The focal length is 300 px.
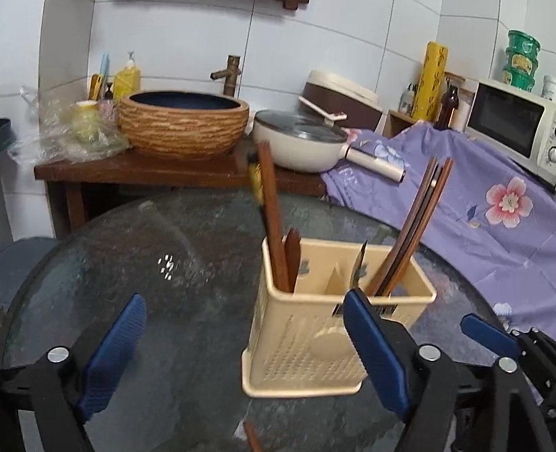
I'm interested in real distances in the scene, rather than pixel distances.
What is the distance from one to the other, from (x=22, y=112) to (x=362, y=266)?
85.5 centimetres

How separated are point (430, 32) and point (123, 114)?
1390 mm

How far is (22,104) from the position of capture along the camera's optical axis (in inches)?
20.72

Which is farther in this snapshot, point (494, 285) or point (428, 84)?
point (428, 84)

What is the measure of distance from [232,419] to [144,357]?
11.8 centimetres

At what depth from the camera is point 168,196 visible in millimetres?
600

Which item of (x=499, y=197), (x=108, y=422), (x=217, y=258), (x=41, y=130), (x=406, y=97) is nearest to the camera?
(x=108, y=422)

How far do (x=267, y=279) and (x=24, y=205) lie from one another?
88.3cm

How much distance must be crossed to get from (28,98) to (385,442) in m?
0.977

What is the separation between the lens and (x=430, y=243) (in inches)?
28.99

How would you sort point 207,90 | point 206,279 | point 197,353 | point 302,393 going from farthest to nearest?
point 207,90 → point 206,279 → point 197,353 → point 302,393

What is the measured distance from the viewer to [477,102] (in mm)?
892

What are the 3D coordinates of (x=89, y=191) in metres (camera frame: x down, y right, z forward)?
(-0.094, -0.527, 0.723)

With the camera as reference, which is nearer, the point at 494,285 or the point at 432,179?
the point at 432,179

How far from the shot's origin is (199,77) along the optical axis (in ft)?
3.290

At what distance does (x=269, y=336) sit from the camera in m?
0.222

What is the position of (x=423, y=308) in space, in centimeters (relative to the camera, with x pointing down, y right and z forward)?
(7.0, 12.4, 22.7)

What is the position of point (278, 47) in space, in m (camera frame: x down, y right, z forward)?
(-0.682, 0.018, 1.014)

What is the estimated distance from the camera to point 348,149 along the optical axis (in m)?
0.830

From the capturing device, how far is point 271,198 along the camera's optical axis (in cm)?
22.6

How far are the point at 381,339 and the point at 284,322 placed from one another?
0.431 ft

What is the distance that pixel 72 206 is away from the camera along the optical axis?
683mm

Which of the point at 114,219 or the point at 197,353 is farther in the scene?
the point at 114,219
